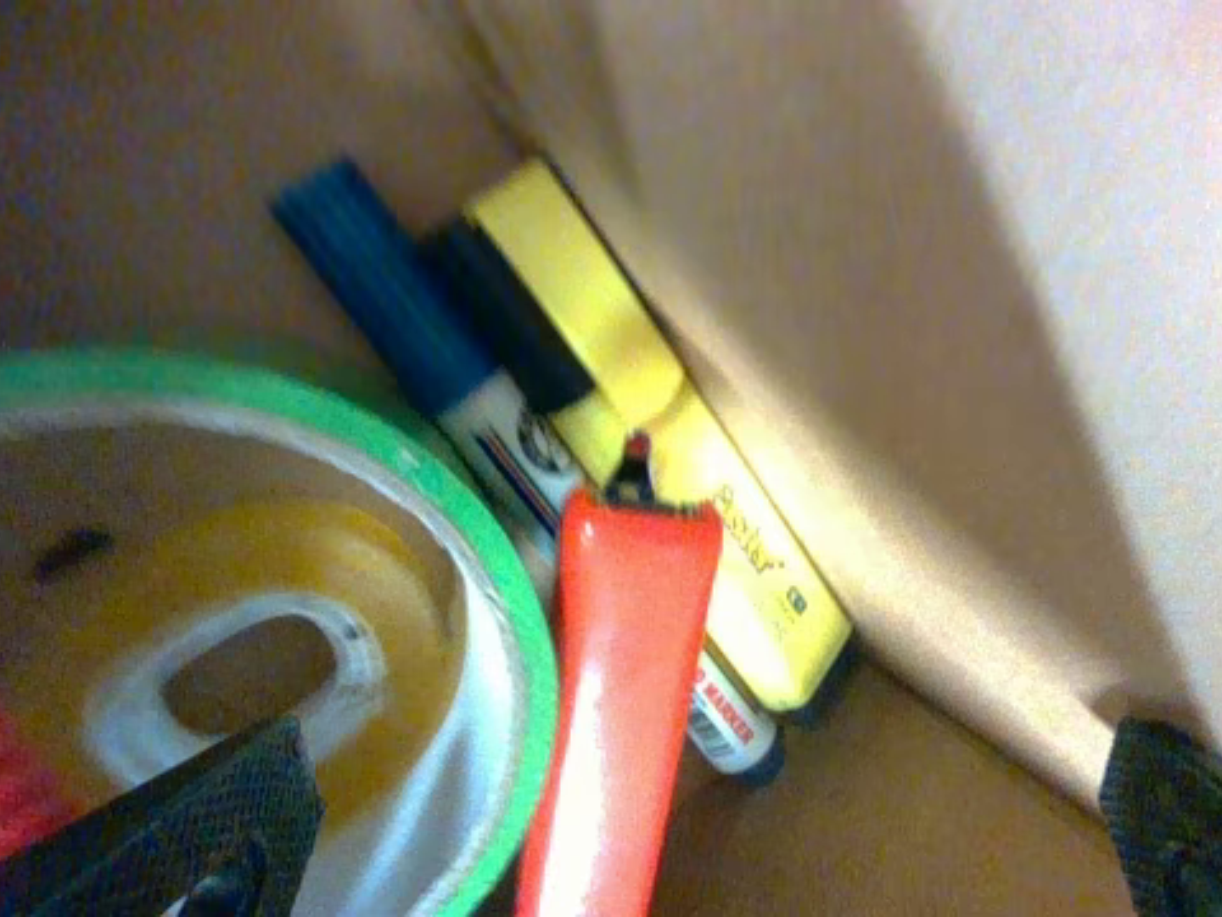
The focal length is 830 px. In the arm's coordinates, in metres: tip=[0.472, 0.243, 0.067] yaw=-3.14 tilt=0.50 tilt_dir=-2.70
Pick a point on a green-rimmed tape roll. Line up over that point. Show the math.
Green-rimmed tape roll: at (57, 383)
Where the gripper would land: (638, 668)
Gap right in the image ≈ -0.062 m
Gap up in the image ≈ 0.043 m
Image right, in the arm's axes = (cos(yaw), sin(yaw)) = (cos(-3.14), sin(-3.14)) = (-1.000, -0.002)
Image up, in the arm's axes = (-sin(yaw), cos(yaw)) = (0.002, -1.000)
Move = gap right * image right + gap up * image up = -0.062 * (-1.000, -0.002) + 0.043 * (0.002, -1.000) = (0.062, -0.043) m
Goal = tip + move = (0.472, 0.243) + (0.062, -0.043) = (0.534, 0.200) m
Length of the move = sqrt(0.062^2 + (-0.043)^2) = 0.075 m
Lined up before moving (within 0.02 m)? 0.075 >= 0.02, so no
